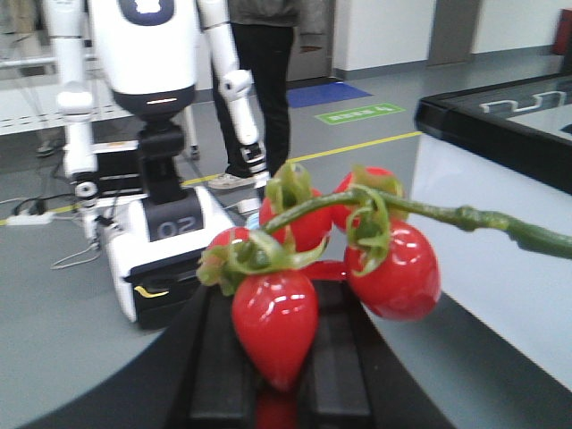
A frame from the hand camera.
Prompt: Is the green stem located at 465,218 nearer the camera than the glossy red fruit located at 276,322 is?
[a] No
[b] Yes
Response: [a] No

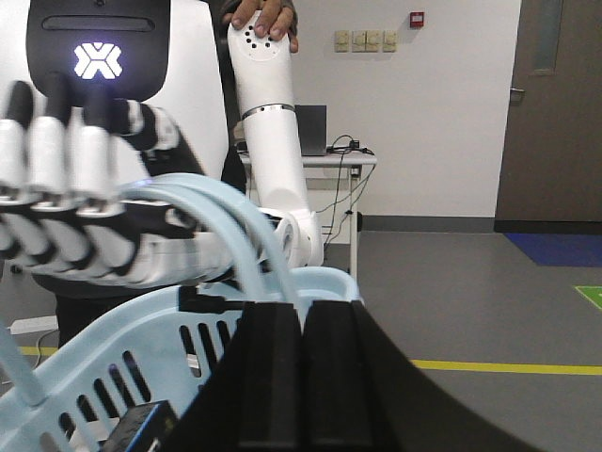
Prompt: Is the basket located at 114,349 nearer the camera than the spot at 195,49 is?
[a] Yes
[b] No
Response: [a] Yes

